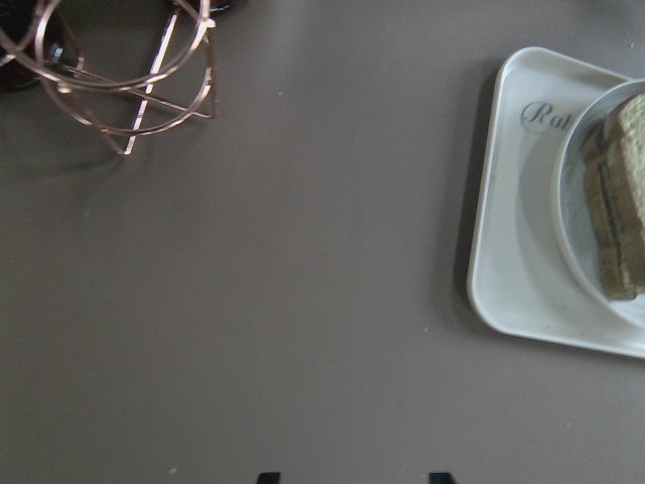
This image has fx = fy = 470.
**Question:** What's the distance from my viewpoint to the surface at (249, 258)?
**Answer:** Estimated at 306mm.

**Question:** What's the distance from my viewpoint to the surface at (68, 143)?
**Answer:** Estimated at 284mm.

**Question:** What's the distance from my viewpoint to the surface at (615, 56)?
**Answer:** Estimated at 391mm.

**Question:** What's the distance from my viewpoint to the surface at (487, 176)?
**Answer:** Estimated at 348mm.

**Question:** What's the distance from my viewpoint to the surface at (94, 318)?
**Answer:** Estimated at 280mm.

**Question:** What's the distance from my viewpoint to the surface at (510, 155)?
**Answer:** Estimated at 357mm.

